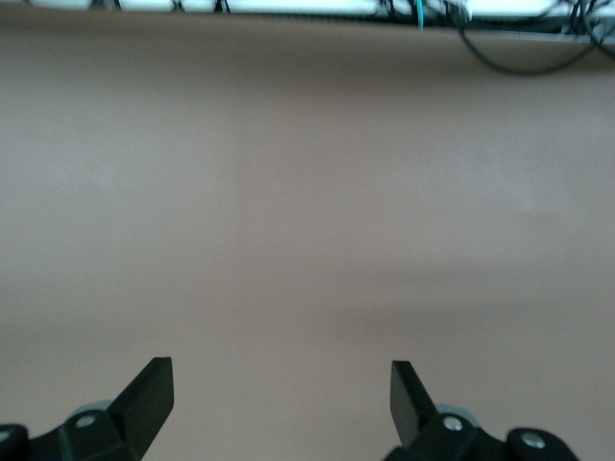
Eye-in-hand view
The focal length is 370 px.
the spot at pixel (135, 359) camera depth (m) ... 0.574
spatial distance the spot at pixel (285, 348) to the spot at pixel (135, 359) (m) ... 0.235
distance the spot at pixel (220, 86) to the spot at pixel (374, 320) (m) ... 0.436
